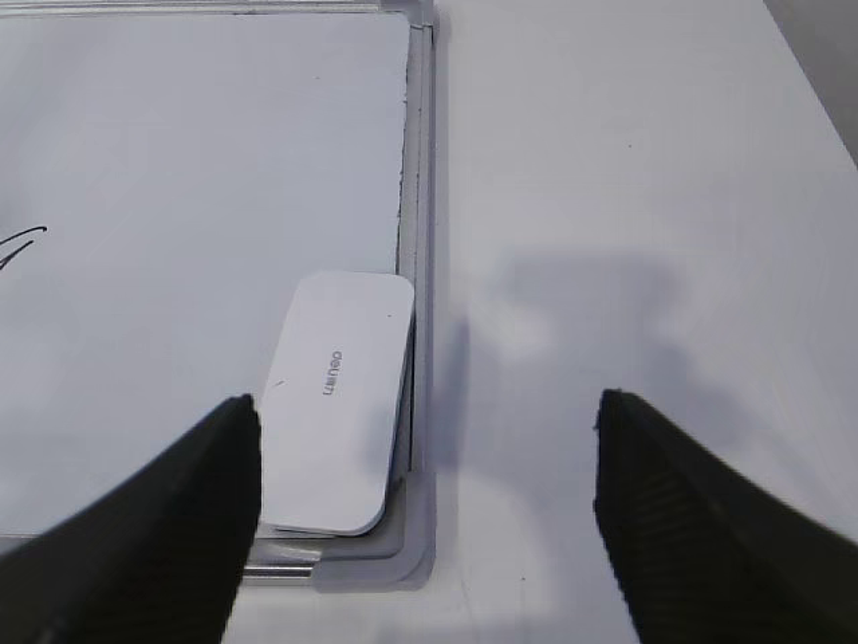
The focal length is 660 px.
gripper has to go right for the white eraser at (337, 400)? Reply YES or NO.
NO.
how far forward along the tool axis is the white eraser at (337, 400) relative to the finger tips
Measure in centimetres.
15 cm.
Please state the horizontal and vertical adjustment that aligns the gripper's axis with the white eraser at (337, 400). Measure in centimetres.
Left 4 cm; down 9 cm.
